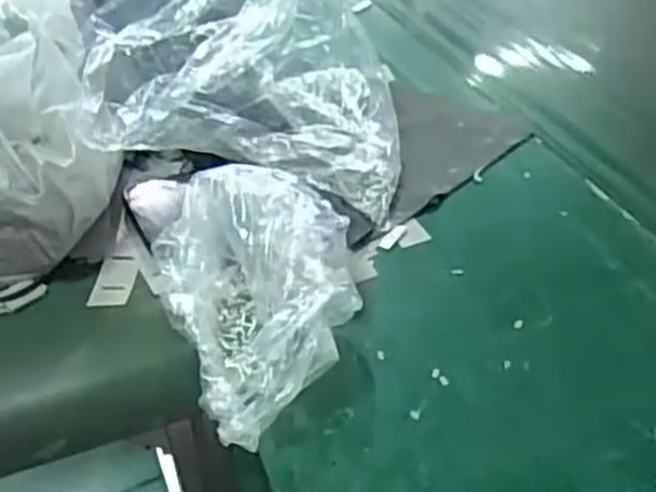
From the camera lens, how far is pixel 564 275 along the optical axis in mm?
531

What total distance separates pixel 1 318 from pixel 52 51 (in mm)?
176

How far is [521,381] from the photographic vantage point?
1.506 feet

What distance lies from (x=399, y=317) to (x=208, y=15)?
270 millimetres

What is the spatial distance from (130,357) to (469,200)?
0.862ft

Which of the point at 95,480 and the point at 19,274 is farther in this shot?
the point at 95,480

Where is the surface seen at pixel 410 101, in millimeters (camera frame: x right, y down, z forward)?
(66, -119, 710)

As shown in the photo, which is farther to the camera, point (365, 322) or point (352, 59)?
point (352, 59)

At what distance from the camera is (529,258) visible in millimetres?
547

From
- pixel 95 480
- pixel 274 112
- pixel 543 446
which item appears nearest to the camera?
pixel 543 446

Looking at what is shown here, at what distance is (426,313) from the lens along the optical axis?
1.672 ft

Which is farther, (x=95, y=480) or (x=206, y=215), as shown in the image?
(x=95, y=480)

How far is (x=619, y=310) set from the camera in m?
0.506

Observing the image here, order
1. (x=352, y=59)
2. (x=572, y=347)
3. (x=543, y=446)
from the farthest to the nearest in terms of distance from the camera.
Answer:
1. (x=352, y=59)
2. (x=572, y=347)
3. (x=543, y=446)

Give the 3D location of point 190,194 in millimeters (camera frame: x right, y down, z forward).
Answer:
(-85, -31, 507)

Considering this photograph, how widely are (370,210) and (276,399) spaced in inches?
7.50

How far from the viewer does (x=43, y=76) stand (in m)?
0.524

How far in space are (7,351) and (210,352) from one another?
0.130m

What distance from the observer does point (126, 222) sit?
1.855 ft

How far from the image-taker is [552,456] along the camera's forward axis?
1.375 ft

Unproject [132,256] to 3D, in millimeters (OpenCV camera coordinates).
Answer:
(-130, 7, 538)

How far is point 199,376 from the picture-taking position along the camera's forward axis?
453 mm

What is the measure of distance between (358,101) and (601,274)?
0.788 ft
